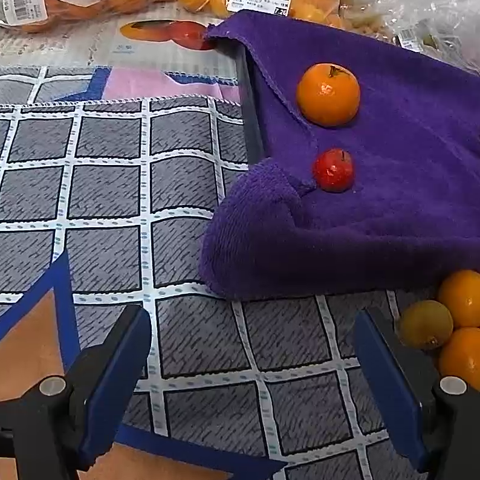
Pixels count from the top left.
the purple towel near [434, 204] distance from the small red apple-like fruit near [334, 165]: 0.085 metres
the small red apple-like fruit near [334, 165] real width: 0.023 metres
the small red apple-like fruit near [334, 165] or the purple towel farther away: The purple towel
